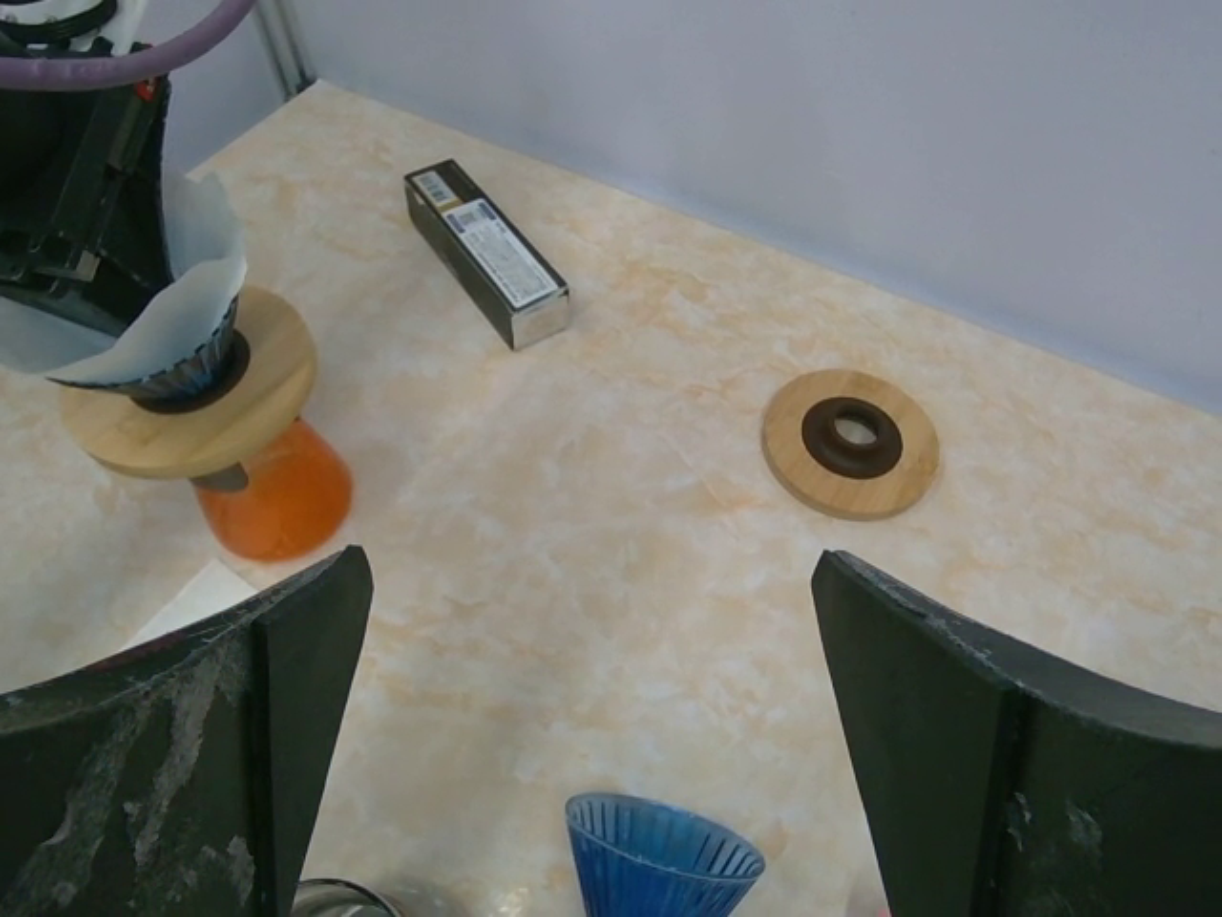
**Before the grasp: does the round wooden disc at 846,497 fit within a 5 cm grip aperture?**
No

**Estimate depth: the round wooden disc at 846,497.**
Approximately 48.9 cm

